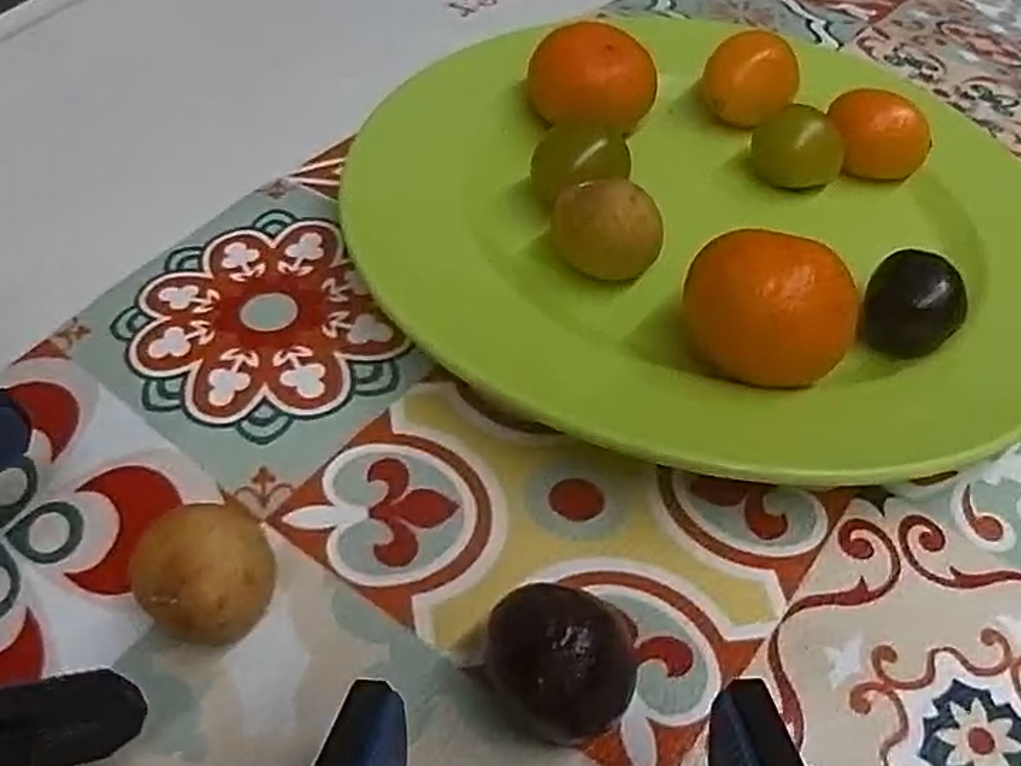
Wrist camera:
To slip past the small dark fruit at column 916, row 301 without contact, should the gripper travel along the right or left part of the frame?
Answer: left
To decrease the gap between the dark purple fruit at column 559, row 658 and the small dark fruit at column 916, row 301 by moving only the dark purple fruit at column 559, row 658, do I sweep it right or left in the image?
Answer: right
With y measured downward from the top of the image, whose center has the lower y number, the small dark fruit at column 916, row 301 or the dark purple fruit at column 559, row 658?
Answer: the small dark fruit
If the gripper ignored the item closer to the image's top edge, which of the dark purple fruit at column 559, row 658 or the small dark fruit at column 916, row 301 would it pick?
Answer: the dark purple fruit
